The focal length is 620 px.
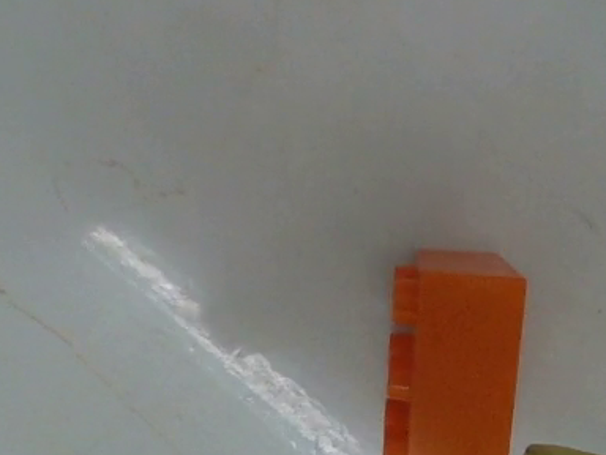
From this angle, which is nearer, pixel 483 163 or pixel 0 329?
pixel 483 163

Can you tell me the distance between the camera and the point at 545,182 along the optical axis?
5.73 inches

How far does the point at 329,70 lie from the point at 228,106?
0.03 m

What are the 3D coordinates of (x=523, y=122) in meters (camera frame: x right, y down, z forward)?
(0.049, -0.023, 0.145)

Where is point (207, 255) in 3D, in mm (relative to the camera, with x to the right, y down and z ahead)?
(-25, 7, 158)

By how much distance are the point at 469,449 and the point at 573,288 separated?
0.158ft

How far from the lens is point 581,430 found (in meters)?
0.15

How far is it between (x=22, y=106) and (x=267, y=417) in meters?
0.10

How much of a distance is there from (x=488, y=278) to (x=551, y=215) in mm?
37

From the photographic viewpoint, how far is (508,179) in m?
0.15

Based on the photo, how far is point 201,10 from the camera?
0.15m

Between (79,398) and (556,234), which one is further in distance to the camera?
(79,398)

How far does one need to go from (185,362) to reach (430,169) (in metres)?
0.08

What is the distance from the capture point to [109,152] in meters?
0.16

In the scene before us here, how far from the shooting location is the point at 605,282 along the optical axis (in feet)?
0.48

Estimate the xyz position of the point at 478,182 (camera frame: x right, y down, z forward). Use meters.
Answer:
(0.040, -0.010, 0.147)

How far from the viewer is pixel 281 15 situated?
149 mm

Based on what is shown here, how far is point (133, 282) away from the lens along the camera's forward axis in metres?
0.16

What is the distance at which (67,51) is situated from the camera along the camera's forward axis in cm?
15.8

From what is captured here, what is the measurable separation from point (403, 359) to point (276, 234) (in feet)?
0.14

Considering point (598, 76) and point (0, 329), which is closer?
point (598, 76)
